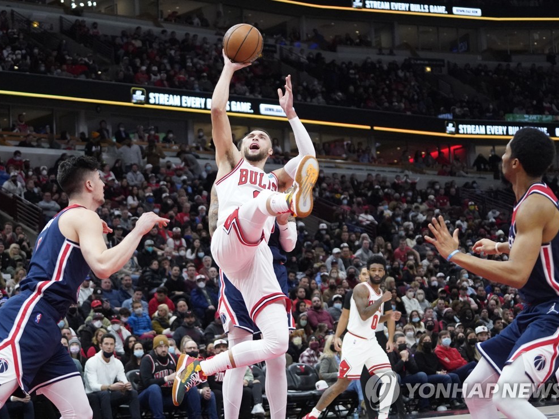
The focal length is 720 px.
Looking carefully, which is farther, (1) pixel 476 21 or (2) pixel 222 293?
(1) pixel 476 21

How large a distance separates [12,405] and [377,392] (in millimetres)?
5155

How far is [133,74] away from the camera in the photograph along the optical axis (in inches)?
1025

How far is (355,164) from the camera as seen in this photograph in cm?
3102

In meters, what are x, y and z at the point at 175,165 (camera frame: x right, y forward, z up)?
(-3.45, 23.90, 1.47)

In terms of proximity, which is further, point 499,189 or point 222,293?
point 499,189

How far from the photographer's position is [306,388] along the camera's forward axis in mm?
11921

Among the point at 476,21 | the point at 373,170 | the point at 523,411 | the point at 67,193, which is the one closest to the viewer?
the point at 523,411

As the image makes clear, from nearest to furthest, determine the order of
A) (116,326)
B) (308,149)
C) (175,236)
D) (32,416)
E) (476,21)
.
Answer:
(308,149) → (32,416) → (116,326) → (175,236) → (476,21)

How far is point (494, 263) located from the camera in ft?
14.6

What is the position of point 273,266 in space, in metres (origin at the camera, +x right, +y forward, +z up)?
(-0.05, 6.57, -0.52)

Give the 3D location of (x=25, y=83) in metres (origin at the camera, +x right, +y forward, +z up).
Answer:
(-8.20, 23.23, 4.07)

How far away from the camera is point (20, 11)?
89.4 ft

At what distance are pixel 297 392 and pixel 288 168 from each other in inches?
237

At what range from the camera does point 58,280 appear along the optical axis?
489 cm

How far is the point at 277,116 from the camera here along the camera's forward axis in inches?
1096

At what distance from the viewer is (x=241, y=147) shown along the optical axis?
21.6ft

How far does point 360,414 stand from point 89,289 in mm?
5426

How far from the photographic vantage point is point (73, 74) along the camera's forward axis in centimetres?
2465

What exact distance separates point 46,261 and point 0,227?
11933 millimetres

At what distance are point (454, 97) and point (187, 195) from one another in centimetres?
1915

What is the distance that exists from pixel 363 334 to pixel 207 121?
21880mm

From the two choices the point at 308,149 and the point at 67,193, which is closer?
the point at 67,193
